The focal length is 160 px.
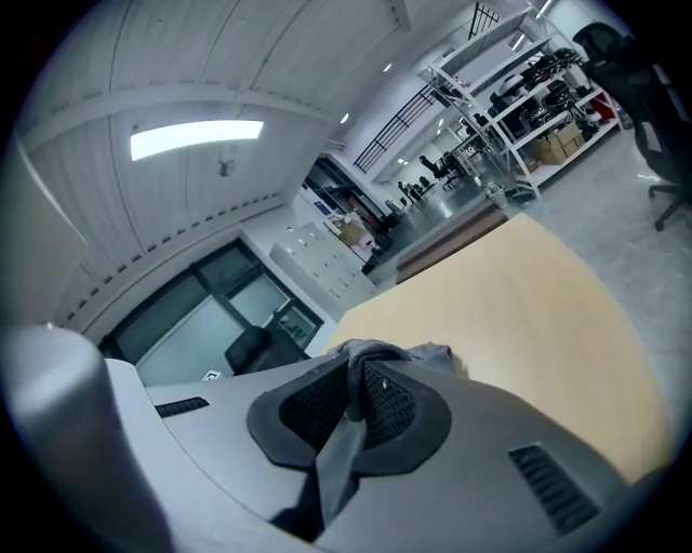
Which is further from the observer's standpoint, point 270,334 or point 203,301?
point 203,301

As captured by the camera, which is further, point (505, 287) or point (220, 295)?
point (220, 295)

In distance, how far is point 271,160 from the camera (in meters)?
2.082

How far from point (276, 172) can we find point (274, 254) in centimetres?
148.4

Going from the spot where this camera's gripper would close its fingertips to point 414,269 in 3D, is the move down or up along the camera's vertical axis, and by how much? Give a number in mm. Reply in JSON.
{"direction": "up", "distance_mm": 146}

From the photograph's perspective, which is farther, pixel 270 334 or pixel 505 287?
pixel 270 334

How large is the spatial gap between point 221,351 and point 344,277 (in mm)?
2145

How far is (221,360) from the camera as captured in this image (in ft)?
5.575

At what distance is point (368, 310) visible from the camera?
80.8 cm

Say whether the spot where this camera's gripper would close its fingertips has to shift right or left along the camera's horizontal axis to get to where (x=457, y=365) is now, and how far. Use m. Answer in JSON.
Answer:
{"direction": "right", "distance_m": 0.205}

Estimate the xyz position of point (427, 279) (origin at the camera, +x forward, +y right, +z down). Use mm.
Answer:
(599, 282, 14)

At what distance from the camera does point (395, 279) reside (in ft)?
9.531

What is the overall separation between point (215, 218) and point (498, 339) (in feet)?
10.462

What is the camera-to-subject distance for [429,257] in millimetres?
2276

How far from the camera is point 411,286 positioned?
0.657 m

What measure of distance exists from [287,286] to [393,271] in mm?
1966

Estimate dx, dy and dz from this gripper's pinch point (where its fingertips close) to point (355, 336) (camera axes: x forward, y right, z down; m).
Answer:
(0.584, 0.011, 0.215)

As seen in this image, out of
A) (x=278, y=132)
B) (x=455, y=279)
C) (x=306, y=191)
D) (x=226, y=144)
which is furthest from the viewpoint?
(x=306, y=191)

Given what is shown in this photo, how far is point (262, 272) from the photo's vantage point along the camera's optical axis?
260.8cm

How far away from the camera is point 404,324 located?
0.497 metres

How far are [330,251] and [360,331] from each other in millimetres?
2193

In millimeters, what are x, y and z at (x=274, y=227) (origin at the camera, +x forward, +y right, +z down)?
(2786, -1484, -895)

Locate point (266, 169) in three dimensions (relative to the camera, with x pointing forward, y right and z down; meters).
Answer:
(2.158, -1.402, -1.706)

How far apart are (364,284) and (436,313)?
2.450 metres

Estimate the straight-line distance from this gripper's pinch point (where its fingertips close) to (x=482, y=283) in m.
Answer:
0.419

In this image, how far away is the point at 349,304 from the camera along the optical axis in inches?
97.04

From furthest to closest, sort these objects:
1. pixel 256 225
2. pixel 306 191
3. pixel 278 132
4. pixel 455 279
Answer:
1. pixel 306 191
2. pixel 256 225
3. pixel 278 132
4. pixel 455 279
